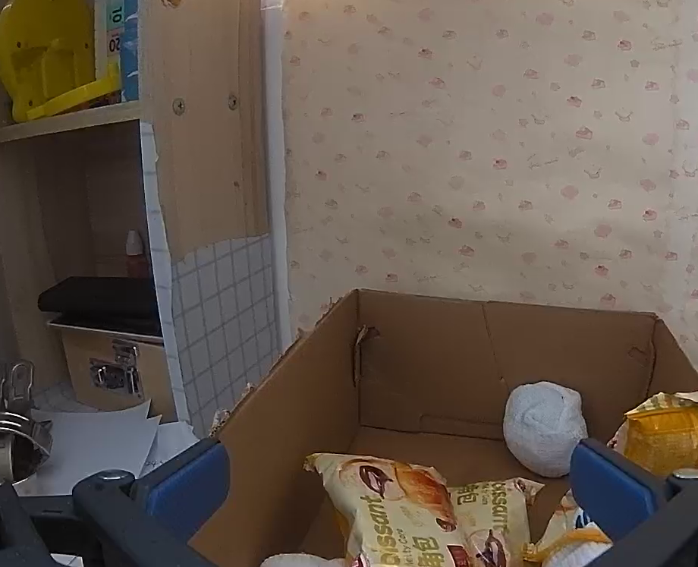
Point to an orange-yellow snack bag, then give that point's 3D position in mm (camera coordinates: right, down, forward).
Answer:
(671,437), at (126, 60, 190)

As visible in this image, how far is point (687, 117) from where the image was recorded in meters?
0.314

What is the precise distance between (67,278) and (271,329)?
21.1 cm

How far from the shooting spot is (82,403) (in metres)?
0.474

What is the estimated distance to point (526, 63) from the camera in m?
0.351

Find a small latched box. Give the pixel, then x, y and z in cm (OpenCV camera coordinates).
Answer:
[110, 369], at (-20.2, 7.0, 44.4)

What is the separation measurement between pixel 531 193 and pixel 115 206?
14.54 inches

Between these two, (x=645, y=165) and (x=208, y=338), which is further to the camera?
(x=208, y=338)

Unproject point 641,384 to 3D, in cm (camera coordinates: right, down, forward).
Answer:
(20.4, 7.0, 35.4)

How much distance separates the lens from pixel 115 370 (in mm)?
442

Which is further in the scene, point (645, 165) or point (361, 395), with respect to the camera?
point (361, 395)

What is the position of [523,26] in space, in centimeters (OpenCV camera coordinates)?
(11.5, -17.6, 34.4)

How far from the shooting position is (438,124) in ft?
1.262

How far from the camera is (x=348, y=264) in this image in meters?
0.442

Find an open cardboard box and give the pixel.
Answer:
[284,399]

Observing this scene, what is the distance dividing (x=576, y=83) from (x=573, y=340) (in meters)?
0.176

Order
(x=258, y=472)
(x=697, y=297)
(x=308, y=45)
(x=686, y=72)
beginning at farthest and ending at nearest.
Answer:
(x=308, y=45), (x=697, y=297), (x=686, y=72), (x=258, y=472)

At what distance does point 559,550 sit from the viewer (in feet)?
0.649

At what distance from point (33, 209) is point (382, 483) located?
39.4cm

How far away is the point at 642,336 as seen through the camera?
0.350 meters
